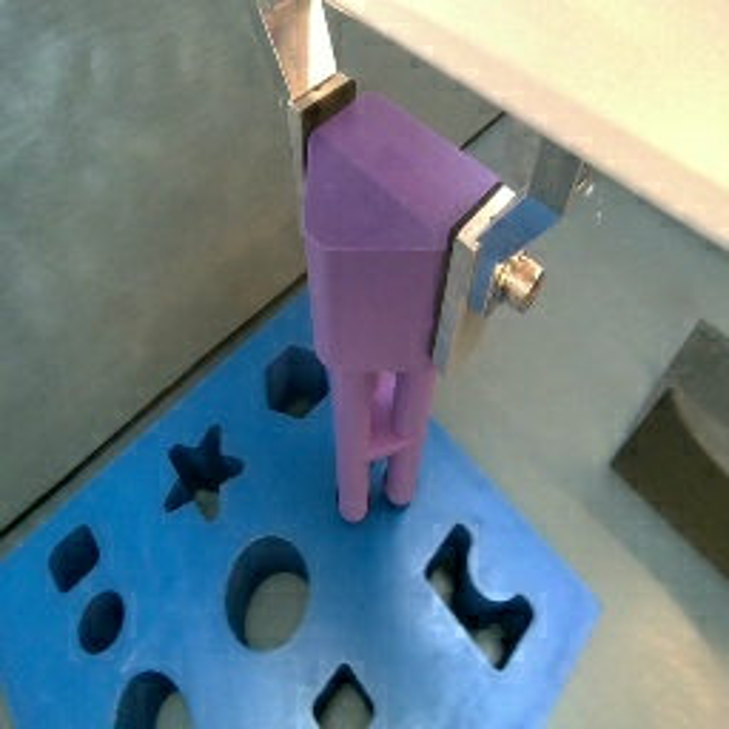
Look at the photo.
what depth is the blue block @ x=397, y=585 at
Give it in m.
The blue block @ x=397, y=585 sits 0.227 meters from the camera.
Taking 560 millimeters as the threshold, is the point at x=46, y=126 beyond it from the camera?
No
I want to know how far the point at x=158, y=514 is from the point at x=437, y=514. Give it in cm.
The estimated distance from the point at x=437, y=514 to the point at x=158, y=514 is 15.3 centimeters.
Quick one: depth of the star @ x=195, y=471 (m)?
The distance between the lens and the star @ x=195, y=471 is 0.279 meters.
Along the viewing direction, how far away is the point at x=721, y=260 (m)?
From where the picture was taken, the point at x=721, y=260 is about 0.397 meters away.
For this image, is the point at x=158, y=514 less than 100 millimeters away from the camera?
No
